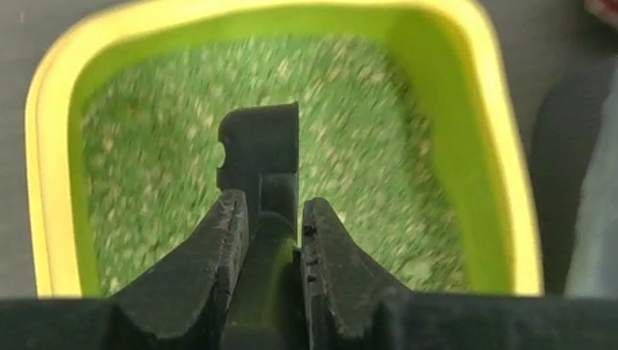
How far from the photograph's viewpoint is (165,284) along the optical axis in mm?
87

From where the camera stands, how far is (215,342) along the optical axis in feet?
0.252

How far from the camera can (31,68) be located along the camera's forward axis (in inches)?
15.73

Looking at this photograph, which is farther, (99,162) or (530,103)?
(530,103)

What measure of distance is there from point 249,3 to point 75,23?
0.185 metres

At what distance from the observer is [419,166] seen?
42.8 centimetres

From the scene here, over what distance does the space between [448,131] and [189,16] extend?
20.2 centimetres

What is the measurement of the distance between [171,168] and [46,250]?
13.5 centimetres

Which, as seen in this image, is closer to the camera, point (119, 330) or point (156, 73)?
point (119, 330)

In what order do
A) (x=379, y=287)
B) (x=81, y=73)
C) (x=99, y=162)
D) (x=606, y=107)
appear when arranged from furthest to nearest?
(x=99, y=162) → (x=606, y=107) → (x=81, y=73) → (x=379, y=287)

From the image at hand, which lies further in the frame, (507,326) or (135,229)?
(135,229)

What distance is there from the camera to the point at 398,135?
0.427 m

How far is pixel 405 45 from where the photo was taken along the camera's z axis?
16.05 inches

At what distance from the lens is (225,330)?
7.9cm

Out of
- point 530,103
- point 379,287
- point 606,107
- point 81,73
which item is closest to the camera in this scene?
point 379,287

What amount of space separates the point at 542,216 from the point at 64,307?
0.443 m

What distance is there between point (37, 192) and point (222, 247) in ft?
0.683

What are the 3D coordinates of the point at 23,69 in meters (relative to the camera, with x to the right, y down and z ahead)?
(-0.202, -0.075, 0.398)

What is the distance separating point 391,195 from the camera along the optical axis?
0.426m

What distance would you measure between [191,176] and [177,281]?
0.314m

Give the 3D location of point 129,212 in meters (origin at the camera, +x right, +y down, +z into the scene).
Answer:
(-0.121, 0.025, 0.390)

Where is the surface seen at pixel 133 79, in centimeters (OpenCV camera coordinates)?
(-12.0, -6.6, 38.9)

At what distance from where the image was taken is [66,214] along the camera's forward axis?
0.269 m
